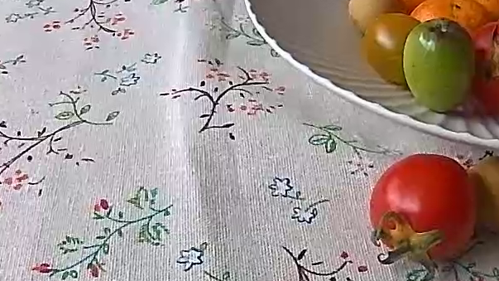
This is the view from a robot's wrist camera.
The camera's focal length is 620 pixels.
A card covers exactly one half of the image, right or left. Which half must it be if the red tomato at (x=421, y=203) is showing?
Left.
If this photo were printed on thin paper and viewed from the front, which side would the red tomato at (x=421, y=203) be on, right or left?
Right.
